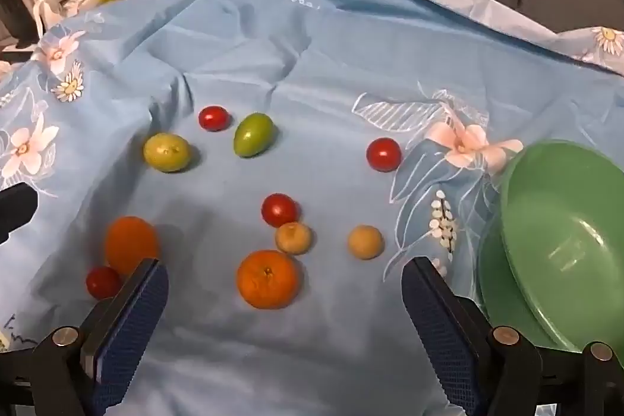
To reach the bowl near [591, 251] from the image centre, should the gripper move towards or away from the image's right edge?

towards

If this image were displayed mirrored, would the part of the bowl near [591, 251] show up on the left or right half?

left

